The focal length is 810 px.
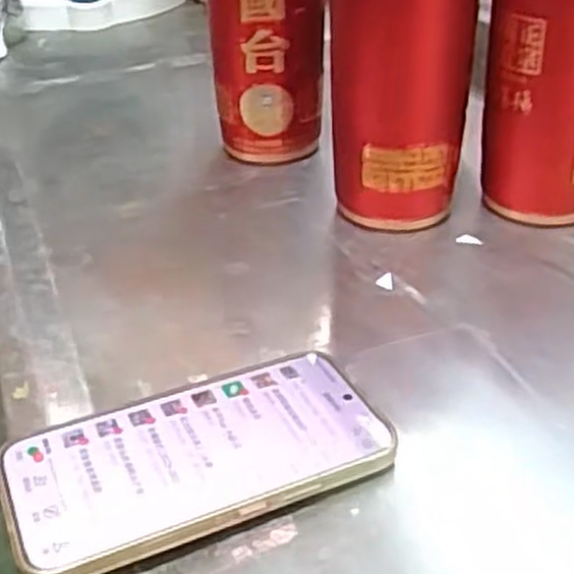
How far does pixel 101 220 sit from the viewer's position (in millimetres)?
538

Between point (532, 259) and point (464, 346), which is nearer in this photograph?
point (464, 346)

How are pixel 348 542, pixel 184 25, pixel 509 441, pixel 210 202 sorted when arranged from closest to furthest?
pixel 348 542 → pixel 509 441 → pixel 210 202 → pixel 184 25

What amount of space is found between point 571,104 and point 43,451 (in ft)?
1.099

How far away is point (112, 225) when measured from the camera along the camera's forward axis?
53.2 cm

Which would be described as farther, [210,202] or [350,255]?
[210,202]

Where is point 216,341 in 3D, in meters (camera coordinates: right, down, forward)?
(-0.037, 0.028, 0.425)

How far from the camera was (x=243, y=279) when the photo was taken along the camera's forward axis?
47.2 cm

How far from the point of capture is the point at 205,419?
0.353 metres

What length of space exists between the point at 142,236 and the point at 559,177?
262 millimetres

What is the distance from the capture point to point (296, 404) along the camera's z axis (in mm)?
363

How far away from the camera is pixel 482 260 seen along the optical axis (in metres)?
0.486

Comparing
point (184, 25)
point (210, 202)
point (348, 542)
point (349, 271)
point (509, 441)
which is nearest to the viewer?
point (348, 542)

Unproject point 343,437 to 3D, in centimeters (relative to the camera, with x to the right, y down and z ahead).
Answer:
(2.4, 6.3, 34.7)

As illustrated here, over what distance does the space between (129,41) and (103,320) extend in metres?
0.546

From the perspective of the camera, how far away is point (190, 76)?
0.755 metres

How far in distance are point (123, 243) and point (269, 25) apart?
17.6 cm

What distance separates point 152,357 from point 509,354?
18.1cm

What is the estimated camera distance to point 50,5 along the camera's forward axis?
2.822 feet

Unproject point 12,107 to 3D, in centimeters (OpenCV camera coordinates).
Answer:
(-24.6, -16.1, 71.0)

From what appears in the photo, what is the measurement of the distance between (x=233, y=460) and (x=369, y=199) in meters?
0.223

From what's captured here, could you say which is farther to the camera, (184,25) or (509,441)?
(184,25)

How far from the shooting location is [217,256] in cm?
49.3
